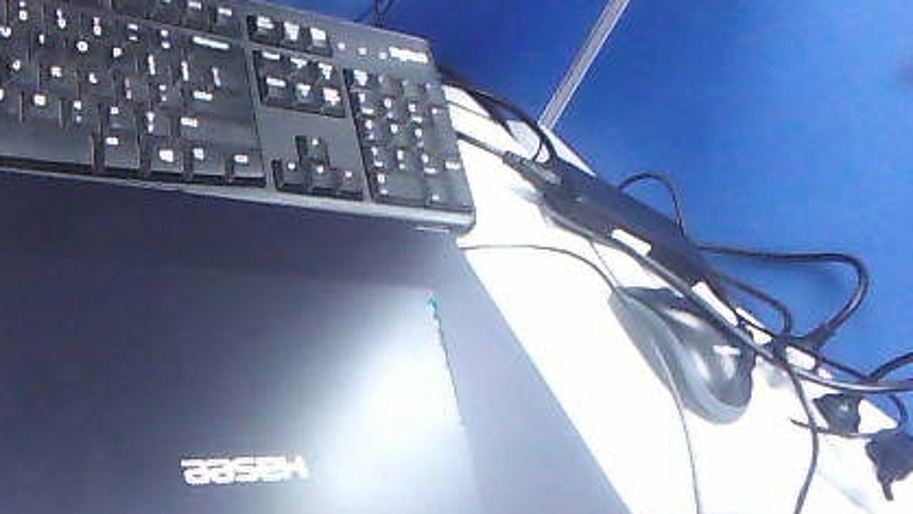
Should a gripper that must stay clear of the mouse avoid moving right from the white logo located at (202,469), as seen by the camera?
Answer:
Yes
From the viewpoint of someone standing in front of the camera but facing away from the lens, on which side, left or right, does the mouse sit relative to the white logo?
Answer:
Right
Does the white logo miss out on being the less distant of it and the mouse from the lens?
Answer:
No
